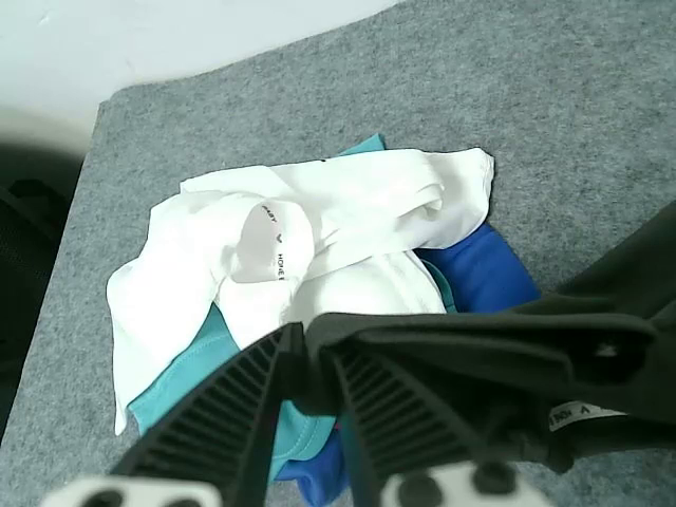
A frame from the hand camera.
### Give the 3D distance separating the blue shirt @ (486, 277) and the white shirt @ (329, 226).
0.107 m

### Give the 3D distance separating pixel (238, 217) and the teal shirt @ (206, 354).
0.082 m

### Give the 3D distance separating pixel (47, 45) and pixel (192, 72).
0.156 m

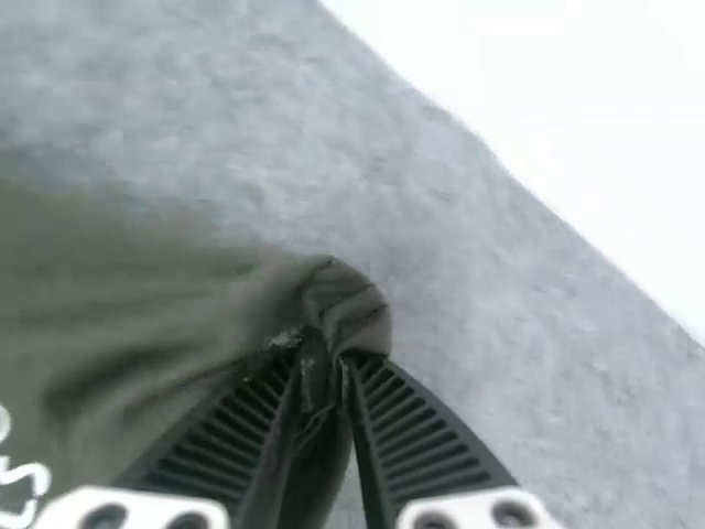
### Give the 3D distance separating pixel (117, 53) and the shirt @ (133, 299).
0.086 m

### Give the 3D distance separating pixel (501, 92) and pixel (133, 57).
0.156 m

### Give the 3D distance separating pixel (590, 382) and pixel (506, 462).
0.070 m

